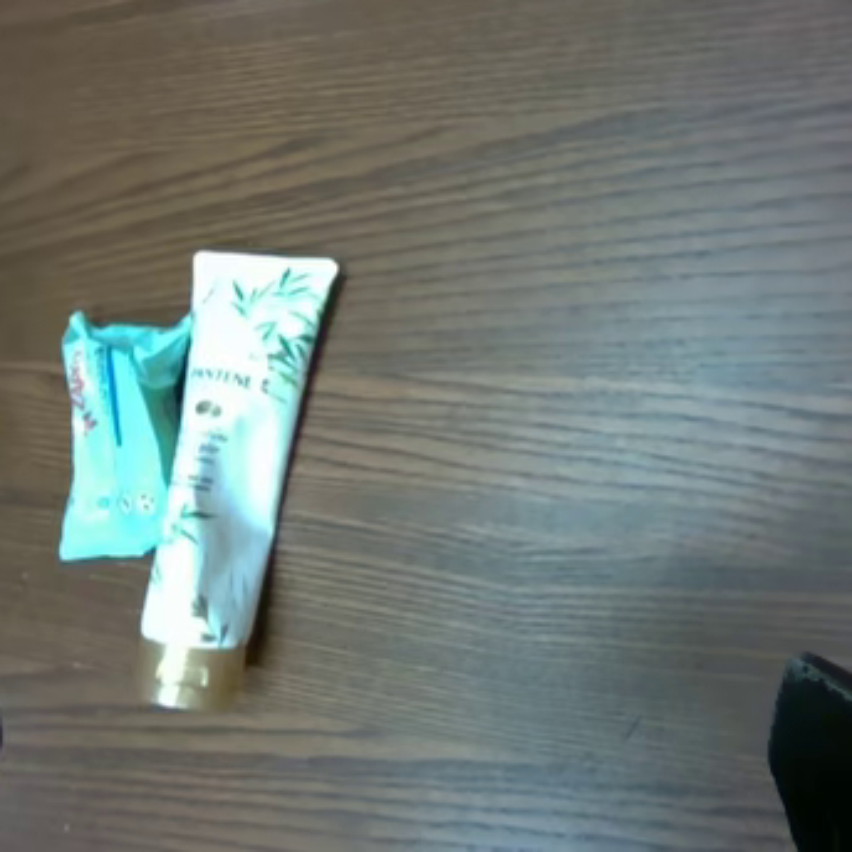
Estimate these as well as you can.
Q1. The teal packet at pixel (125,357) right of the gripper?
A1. No

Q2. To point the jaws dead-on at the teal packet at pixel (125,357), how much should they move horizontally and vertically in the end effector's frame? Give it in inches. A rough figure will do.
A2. Left 5 in, then down 3 in

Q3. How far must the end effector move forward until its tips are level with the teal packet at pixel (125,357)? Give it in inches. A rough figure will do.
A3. 12 in

